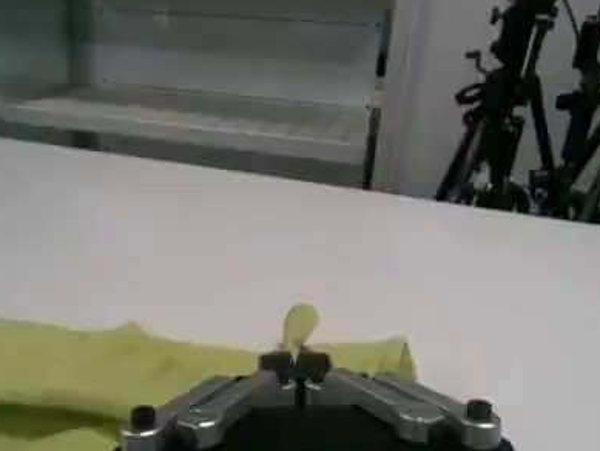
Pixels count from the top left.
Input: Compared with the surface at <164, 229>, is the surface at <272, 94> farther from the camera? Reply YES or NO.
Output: YES
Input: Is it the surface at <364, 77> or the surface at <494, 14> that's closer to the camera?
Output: the surface at <494, 14>
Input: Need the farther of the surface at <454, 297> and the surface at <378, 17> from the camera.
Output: the surface at <378, 17>
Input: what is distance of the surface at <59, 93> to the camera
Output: 4.6 feet
